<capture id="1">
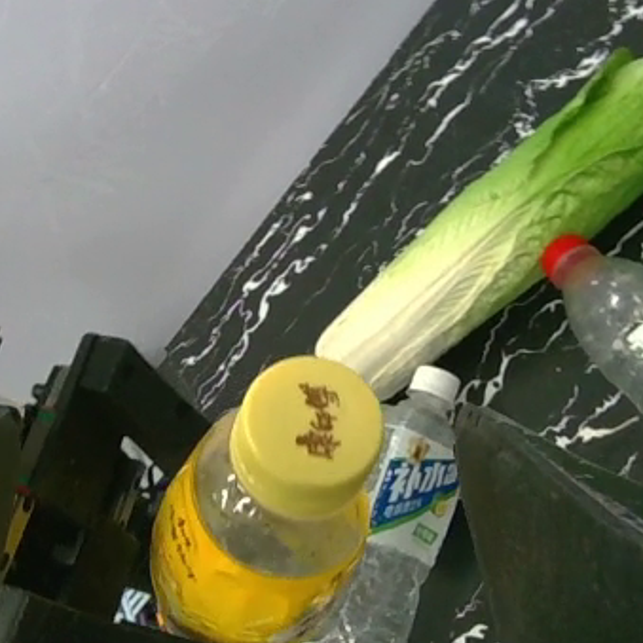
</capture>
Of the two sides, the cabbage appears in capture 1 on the right.
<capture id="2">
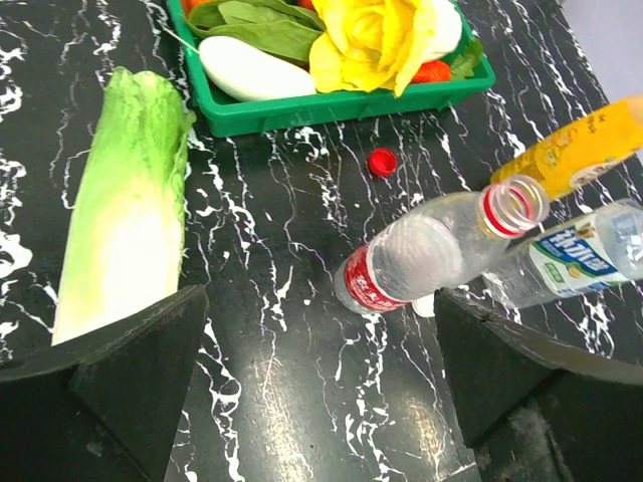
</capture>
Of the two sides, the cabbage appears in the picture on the left.
